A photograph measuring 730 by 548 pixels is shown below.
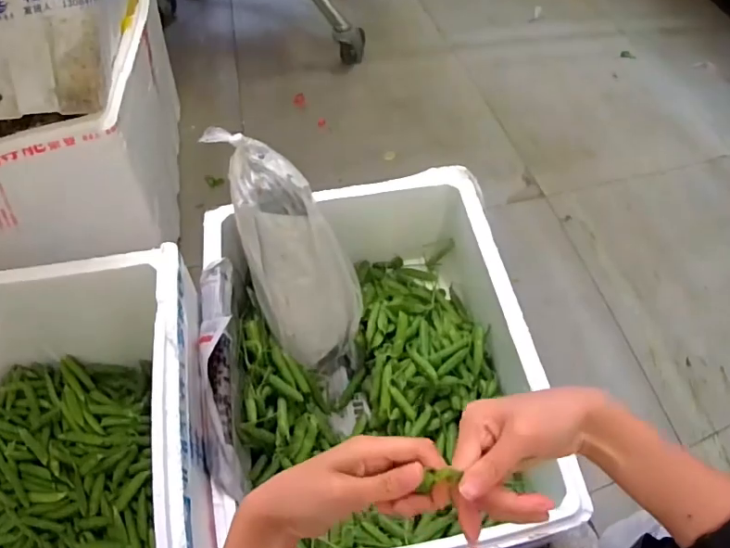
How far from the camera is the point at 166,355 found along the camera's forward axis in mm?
618

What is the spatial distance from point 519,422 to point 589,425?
0.053 metres

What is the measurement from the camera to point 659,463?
0.327 m

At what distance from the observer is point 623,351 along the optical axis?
3.077 feet

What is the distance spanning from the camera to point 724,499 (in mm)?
295

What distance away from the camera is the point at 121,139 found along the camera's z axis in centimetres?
72.6

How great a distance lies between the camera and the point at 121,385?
84.7cm

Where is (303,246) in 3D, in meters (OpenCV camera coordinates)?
(-0.086, -0.038, 0.797)

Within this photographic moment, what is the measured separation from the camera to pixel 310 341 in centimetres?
84.3

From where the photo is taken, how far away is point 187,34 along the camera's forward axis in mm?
1557

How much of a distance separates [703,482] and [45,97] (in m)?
0.819

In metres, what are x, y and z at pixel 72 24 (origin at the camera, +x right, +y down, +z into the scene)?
(-0.365, -0.288, 0.577)

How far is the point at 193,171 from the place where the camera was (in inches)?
47.39

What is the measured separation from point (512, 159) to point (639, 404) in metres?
0.603

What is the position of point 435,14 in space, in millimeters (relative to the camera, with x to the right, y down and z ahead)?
(204, -775, 1568)
